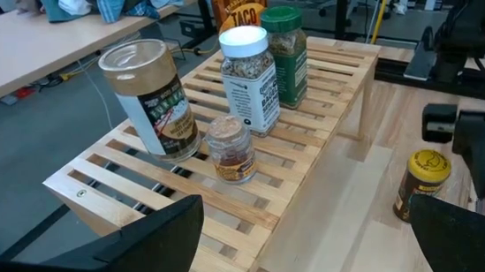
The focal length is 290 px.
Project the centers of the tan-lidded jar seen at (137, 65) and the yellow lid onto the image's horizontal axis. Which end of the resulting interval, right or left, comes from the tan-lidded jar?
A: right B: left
B
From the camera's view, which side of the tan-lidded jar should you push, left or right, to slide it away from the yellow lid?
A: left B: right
B
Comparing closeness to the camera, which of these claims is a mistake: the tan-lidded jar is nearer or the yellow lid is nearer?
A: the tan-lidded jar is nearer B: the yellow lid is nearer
B
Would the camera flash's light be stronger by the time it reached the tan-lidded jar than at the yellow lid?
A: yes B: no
A
